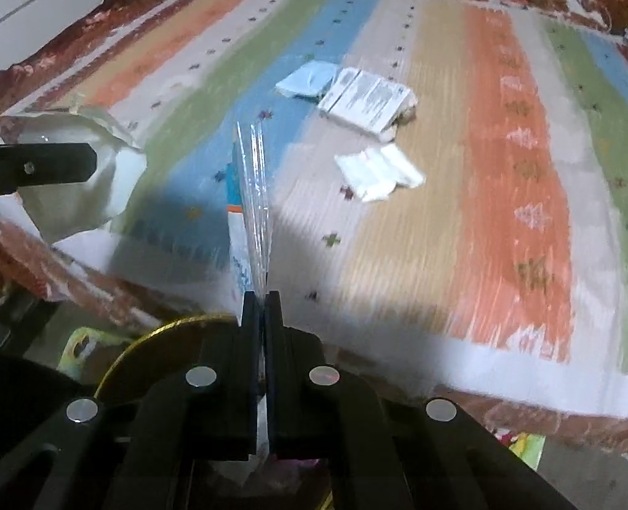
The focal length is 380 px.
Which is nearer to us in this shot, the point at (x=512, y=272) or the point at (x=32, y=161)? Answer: the point at (x=32, y=161)
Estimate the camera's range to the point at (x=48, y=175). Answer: around 129 mm
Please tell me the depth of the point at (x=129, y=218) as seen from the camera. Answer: around 372 mm
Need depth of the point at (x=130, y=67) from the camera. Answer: around 610 mm
